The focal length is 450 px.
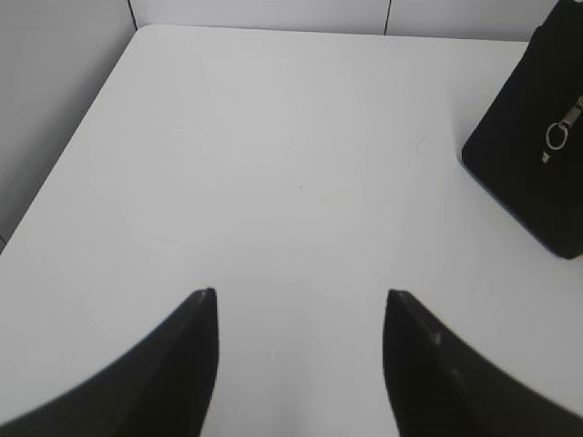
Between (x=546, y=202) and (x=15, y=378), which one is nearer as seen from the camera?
(x=15, y=378)

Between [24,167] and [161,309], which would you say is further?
[24,167]

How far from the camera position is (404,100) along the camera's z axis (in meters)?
0.559

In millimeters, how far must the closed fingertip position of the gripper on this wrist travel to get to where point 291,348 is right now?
246

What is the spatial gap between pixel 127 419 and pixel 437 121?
1.721 ft

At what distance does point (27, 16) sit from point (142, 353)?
49.2cm

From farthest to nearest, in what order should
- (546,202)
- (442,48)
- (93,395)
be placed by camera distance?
(442,48) > (546,202) > (93,395)

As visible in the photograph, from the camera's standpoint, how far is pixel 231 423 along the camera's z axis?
31.7 centimetres

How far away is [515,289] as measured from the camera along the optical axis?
1.270ft

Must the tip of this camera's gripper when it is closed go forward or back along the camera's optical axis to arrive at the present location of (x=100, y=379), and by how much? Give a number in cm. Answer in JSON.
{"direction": "back", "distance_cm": 4.4}

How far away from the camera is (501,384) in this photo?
76mm

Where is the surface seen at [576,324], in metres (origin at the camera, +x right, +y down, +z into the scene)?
(0.231, 0.098, 0.367)

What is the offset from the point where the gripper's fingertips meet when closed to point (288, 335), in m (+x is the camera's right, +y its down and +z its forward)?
(-0.005, 0.074, 0.239)

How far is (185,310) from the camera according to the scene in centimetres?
10.2

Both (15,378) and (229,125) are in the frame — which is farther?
(229,125)

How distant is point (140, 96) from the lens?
21.95 inches

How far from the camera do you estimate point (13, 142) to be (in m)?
0.459

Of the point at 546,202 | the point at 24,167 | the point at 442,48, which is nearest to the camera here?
the point at 546,202

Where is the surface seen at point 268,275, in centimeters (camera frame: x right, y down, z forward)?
(-2.1, 6.4, 39.5)

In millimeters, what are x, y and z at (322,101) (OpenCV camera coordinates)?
(39, -127, 557)

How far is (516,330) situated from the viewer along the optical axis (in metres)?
0.363

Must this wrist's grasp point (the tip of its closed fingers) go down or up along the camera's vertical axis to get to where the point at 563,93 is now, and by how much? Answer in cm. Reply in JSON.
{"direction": "up", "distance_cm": 11.9}

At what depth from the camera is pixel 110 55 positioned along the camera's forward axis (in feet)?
2.019

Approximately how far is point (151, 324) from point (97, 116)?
0.288 m

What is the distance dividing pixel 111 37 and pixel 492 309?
0.569 m

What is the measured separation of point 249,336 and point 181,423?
278 mm

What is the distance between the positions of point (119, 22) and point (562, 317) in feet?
2.073
